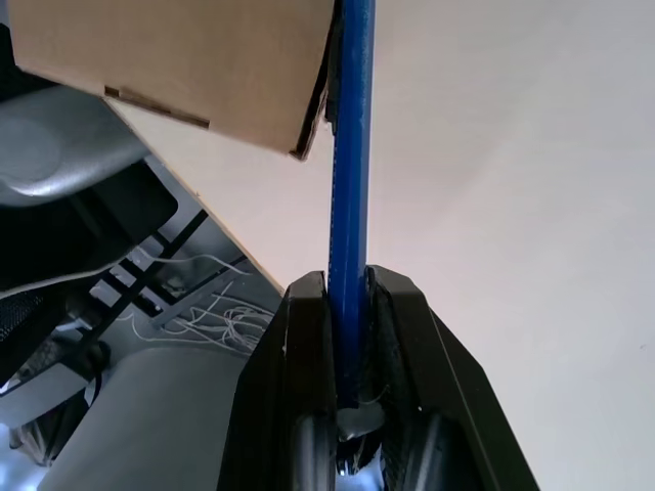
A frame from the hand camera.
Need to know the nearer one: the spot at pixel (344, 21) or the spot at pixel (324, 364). The spot at pixel (324, 364).
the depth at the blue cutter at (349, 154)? 8.6cm.
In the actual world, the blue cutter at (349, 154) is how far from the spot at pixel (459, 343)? 4.3cm.
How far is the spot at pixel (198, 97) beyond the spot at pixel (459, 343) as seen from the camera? 4.5cm.
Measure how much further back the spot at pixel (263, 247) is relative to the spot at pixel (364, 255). 15.4cm.
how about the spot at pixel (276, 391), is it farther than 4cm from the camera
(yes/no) Yes.
